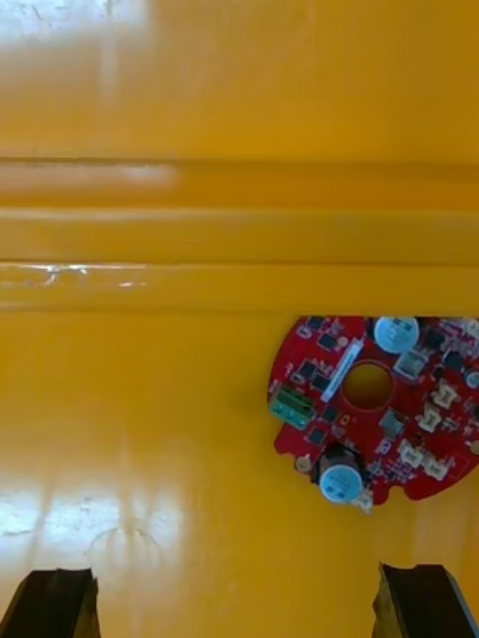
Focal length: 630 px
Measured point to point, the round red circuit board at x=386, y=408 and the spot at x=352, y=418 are 1.4 centimeters apart.
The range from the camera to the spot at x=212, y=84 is 21.5 centimeters.
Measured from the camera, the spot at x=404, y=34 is 21.0 centimeters away.
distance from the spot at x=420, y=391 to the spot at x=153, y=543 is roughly 13.3 centimeters
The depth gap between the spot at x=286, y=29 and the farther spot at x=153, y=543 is 7.2 centimeters.
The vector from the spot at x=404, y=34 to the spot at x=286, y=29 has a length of 4.0 centimeters.
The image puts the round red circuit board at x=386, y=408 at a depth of 24.9 centimeters.
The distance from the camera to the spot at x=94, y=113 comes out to 21.7 centimeters.
